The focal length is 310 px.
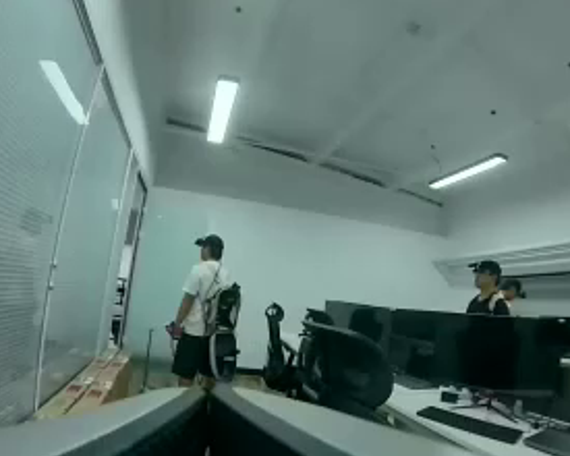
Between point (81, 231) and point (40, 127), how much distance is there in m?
0.819

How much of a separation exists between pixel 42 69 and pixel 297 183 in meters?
4.354

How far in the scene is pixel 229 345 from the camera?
259.8 cm

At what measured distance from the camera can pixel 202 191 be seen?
4.478 meters

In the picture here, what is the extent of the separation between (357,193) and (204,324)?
3.822 metres

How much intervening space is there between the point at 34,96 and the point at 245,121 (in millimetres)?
3690

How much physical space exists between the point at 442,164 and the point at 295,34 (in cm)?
332.4

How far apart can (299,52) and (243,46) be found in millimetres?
609

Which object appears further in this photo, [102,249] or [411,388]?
[102,249]

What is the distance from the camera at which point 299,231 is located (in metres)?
4.934

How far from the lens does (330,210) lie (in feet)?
17.155

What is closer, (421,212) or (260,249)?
(260,249)

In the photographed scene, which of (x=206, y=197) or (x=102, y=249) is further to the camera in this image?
(x=206, y=197)

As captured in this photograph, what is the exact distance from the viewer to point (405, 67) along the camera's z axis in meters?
2.987

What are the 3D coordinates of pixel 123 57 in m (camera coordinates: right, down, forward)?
(-1.086, -1.226, 1.844)

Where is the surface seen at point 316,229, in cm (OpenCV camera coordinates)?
(49.7, 1.6, 505.2)

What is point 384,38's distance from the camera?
9.109 ft

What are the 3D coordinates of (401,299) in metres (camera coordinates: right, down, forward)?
(2.014, 1.208, 5.341)

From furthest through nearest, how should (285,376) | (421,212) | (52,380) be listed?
(421,212)
(285,376)
(52,380)

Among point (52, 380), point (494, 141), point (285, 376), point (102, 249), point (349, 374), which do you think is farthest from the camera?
point (494, 141)

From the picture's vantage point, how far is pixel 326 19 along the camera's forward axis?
8.698ft

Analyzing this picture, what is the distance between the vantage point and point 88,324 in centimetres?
194.6

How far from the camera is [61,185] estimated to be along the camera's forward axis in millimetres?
1280
